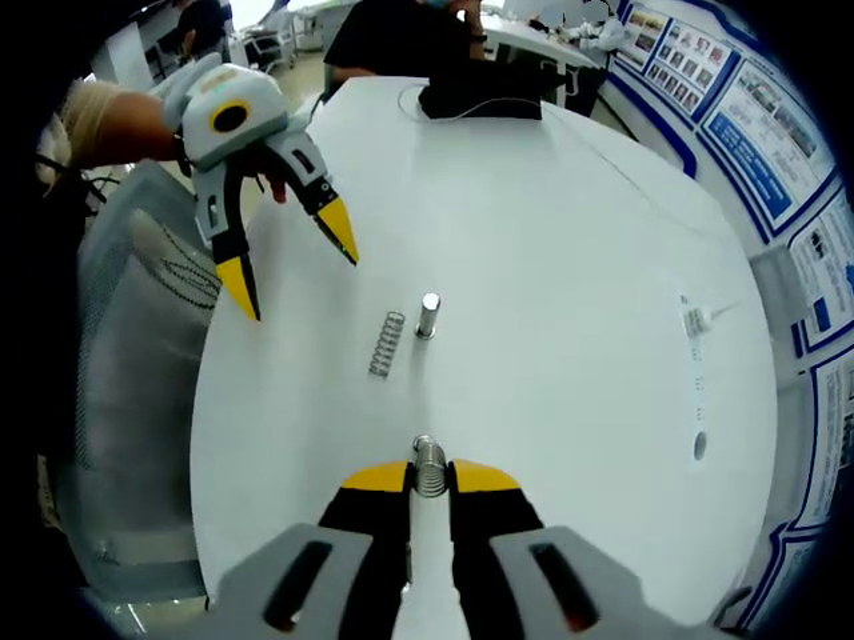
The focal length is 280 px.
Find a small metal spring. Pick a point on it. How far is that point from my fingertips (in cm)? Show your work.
Where the fingertips would meet: at (440, 457), depth ≈ 12.5 cm
Small metal spring: at (392, 326), depth ≈ 23.4 cm
Ahead = object depth − fingertip depth = 23.4 − 12.5 = 10.9 cm
Right of the fingertips ≈ -3.7 cm
Down from the fingertips ≈ -6.4 cm
Distance = √(ahead² + right² + down²) = √(10.9² + (-3.7)² + (-6.4)²) = 13.2 cm
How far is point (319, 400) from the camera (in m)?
0.211
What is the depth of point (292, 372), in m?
0.216
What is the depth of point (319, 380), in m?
0.216
